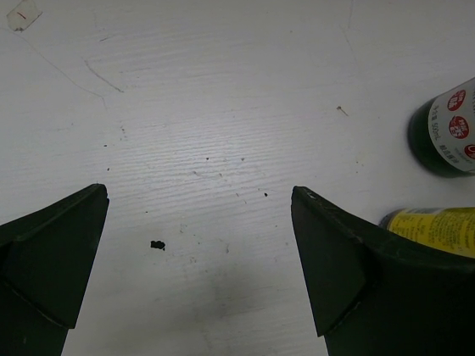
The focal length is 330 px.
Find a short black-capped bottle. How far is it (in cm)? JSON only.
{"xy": [448, 126], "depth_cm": 22.0}
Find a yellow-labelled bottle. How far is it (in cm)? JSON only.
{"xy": [455, 230], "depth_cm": 17.4}
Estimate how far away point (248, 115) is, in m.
0.259
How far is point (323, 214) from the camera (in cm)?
10.8
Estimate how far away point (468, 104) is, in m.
0.204
